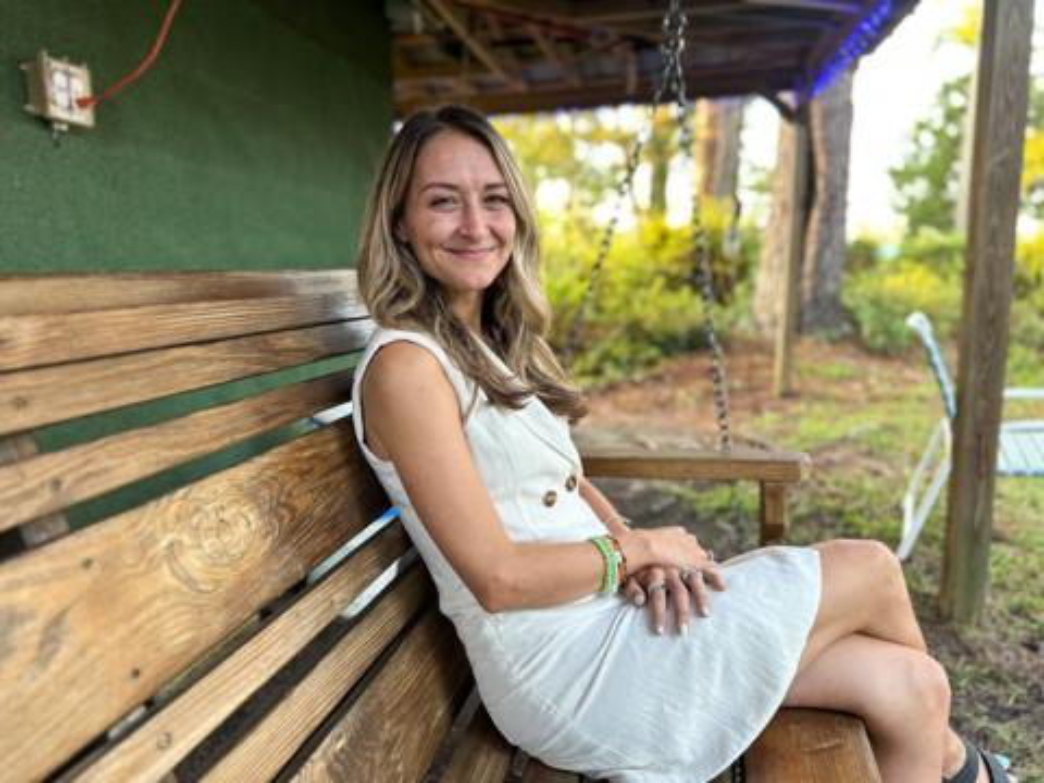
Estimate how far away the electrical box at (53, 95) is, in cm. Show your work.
Endpoints: (54, 55), (55, 132)
Actual size ≈ 20.1 cm
Apparent size = √((55 − 54)² + (132 − 55)²) = 77 px
Focal length ≈ 850 px
Distance from the camera = focal length × actual size ÷ apparent size = 850 × 20.1 ÷ 77 = 221.9 cm
